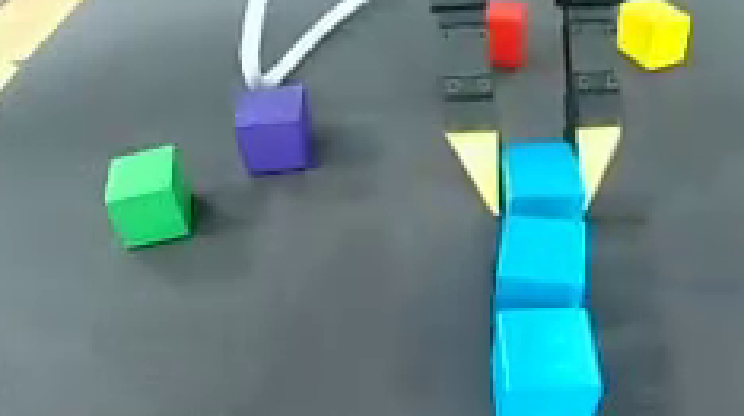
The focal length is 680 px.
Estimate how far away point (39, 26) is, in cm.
227.1
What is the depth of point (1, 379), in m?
0.239
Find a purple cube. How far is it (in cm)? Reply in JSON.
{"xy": [271, 115], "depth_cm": 28.9}
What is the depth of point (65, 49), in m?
0.426
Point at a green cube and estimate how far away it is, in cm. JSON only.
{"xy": [144, 182], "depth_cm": 26.5}
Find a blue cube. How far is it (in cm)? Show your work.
Position in the image: (548, 369)
Edges: (494, 373), (599, 373)
Apparent size = 599 - 494 = 105 px
True size: about 3.2 cm
Depth = focal length * true size / apparent size = 680 * 3.2 / 105 = 20.7 cm
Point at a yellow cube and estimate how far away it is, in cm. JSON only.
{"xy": [653, 30], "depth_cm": 33.6}
